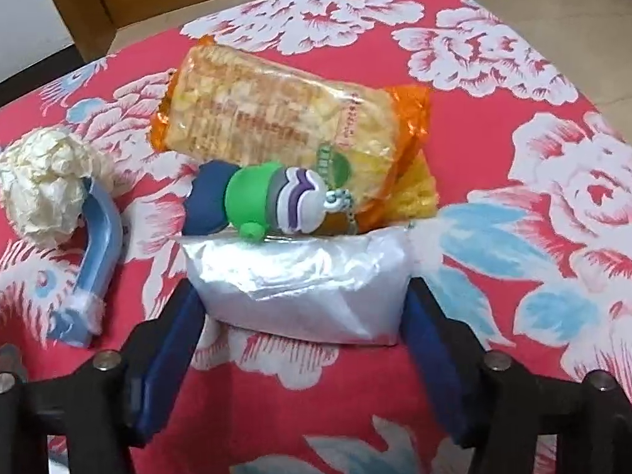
Operator: If the orange snack packet at 230,106 tows the white tissue at 38,174 behind it, which way is the pair heading in the image, right or left?
A: right B: left
Robot: A
Operator: Seen from the camera, in which direction would pushing the orange snack packet at 230,106 sideways first bring it nearer to the white tissue at 38,174: left or right?
A: left B: right
Robot: A
